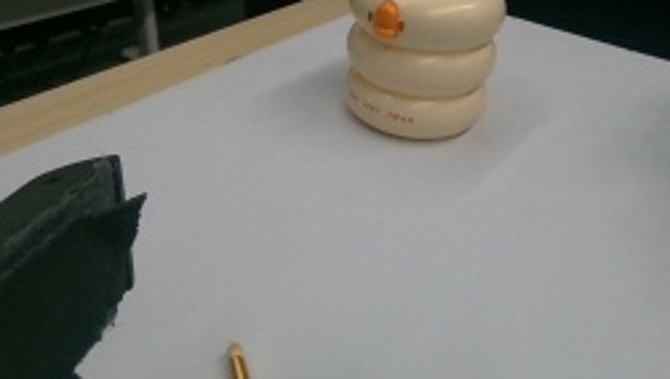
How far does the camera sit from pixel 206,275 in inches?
11.1 inches
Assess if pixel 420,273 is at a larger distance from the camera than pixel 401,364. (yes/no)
Yes
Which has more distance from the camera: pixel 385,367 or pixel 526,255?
Pixel 526,255
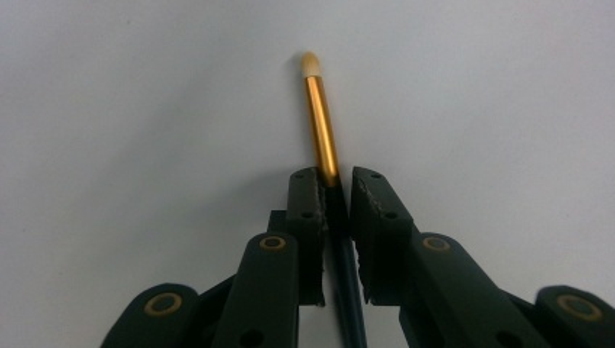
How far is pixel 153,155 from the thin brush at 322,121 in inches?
2.2 inches
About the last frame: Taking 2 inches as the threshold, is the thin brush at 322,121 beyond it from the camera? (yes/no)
Yes
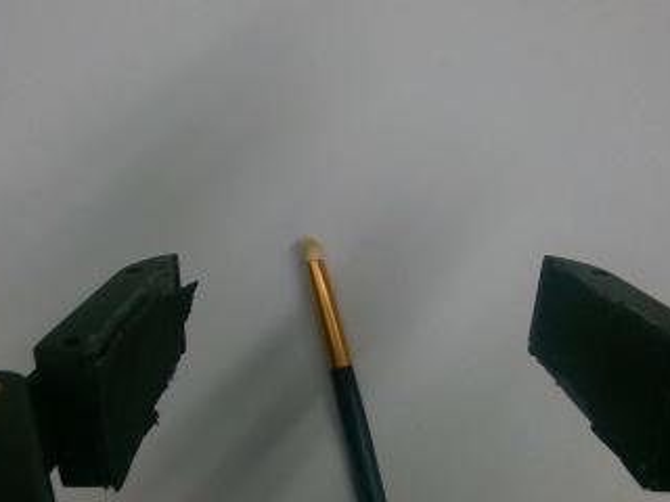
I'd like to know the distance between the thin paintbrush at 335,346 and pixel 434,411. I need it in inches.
1.5 inches
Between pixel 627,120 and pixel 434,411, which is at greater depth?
Pixel 627,120
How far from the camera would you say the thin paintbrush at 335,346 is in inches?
5.7 inches
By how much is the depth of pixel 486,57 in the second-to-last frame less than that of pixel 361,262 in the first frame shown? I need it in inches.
7.4 inches
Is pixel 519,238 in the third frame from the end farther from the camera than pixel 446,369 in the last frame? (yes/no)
Yes
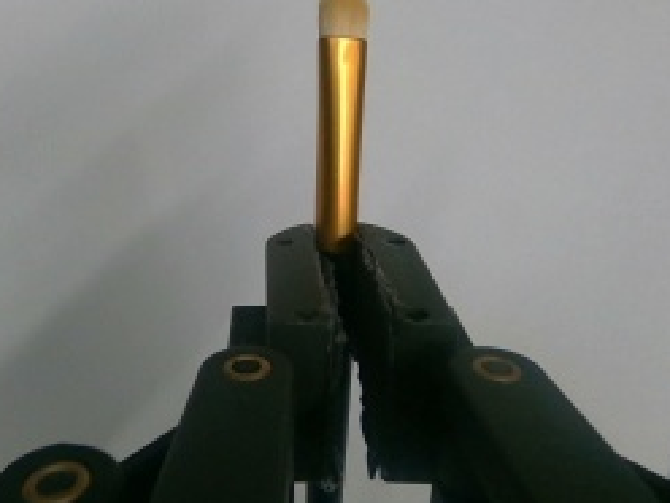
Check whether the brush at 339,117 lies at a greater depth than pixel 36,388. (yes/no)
No
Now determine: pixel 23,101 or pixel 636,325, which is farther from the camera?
Pixel 636,325
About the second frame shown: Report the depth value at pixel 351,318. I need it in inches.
3.9 inches
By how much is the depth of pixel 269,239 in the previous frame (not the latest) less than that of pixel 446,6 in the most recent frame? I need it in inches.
2.5 inches
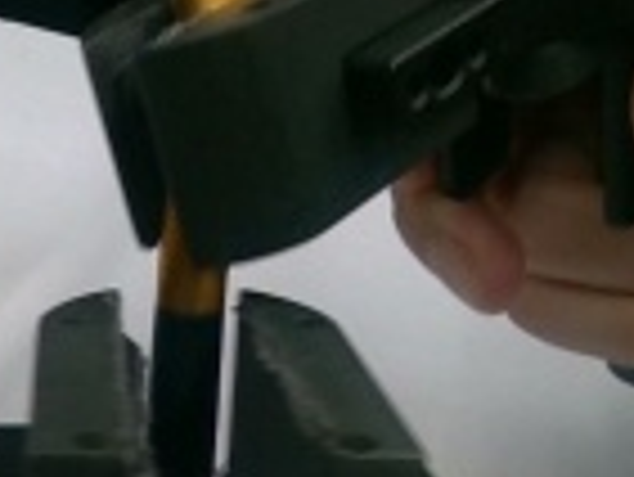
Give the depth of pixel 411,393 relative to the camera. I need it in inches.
13.0 inches
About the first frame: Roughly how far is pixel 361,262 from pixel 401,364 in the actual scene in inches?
2.4 inches
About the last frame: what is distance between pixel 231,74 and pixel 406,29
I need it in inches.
0.8 inches
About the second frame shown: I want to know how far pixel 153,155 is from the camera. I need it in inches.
4.0 inches
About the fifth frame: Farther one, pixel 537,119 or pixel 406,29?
Pixel 537,119
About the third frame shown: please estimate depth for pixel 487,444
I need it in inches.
5.8 inches
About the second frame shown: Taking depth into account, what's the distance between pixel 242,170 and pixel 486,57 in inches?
3.6 inches
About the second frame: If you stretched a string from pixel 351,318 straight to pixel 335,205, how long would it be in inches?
1.5 inches
